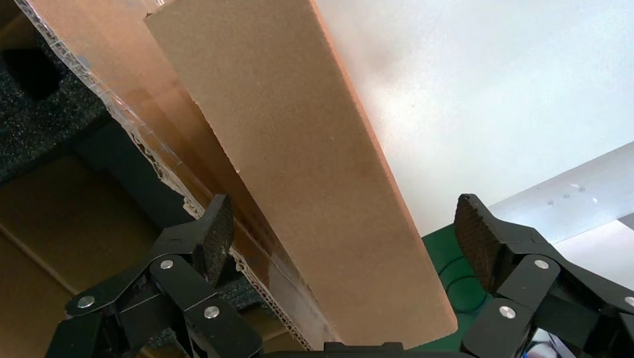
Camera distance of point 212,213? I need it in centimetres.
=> It's about 13.9 centimetres away.
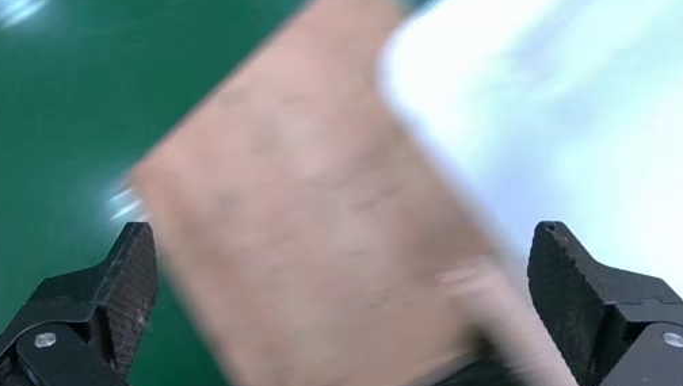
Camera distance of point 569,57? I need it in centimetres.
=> It's about 40.7 centimetres away.
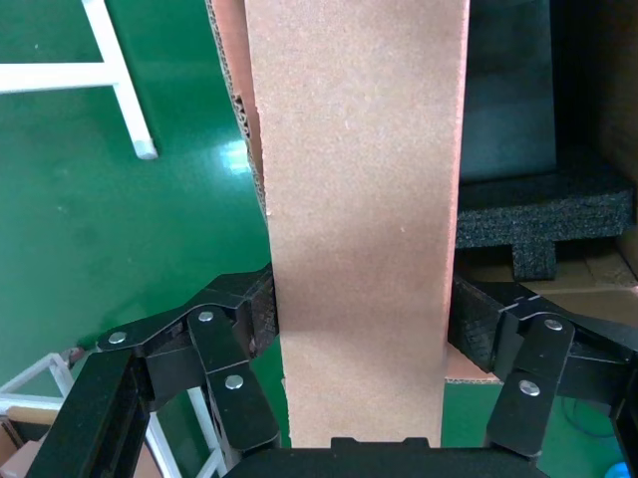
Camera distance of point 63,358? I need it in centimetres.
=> It's about 186.9 centimetres away.
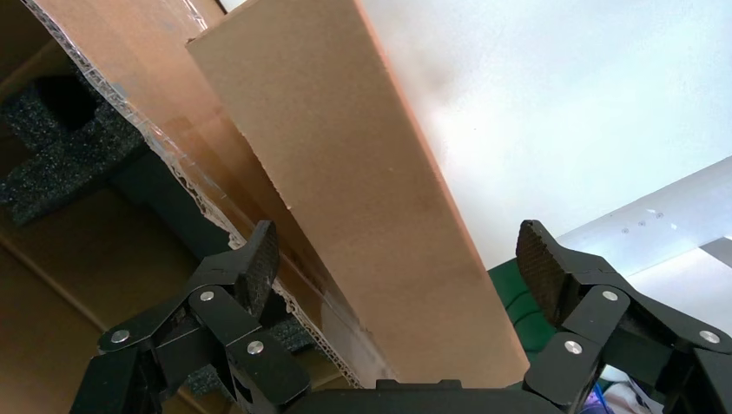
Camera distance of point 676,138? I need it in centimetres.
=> It's about 27.5 centimetres away.
